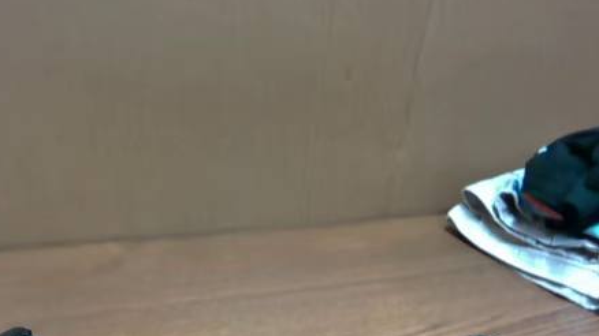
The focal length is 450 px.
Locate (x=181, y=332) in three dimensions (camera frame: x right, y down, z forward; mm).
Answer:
(-119, 166, 428)

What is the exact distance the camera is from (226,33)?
1.753ft

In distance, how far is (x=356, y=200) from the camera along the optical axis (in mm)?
688

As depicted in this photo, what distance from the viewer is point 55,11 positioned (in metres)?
0.471

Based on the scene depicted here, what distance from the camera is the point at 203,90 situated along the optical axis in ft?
1.816

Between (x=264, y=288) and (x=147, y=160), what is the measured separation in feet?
0.747

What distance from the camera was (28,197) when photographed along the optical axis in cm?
54.2

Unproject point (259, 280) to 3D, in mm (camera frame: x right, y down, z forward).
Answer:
(-49, 136, 528)

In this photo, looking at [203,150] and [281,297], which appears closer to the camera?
[281,297]

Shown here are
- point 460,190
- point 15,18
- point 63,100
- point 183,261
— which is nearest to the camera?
point 15,18

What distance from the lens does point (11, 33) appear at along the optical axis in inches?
18.36

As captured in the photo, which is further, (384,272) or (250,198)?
(250,198)

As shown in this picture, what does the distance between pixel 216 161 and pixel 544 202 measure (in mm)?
407

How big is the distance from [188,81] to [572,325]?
0.502 meters

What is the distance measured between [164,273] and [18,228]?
21.7cm

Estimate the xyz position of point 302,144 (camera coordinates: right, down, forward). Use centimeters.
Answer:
(0.3, -3.2, 62.3)

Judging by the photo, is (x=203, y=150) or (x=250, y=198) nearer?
(x=203, y=150)

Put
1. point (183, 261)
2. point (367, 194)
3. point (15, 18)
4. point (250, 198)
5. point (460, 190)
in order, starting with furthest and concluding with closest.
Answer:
point (460, 190), point (367, 194), point (250, 198), point (183, 261), point (15, 18)

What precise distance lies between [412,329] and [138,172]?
15.02 inches

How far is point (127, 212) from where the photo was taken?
1.931 feet

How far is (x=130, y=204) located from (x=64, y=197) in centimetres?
8.5

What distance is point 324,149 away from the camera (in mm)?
637

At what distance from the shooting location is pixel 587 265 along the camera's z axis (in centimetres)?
52.0
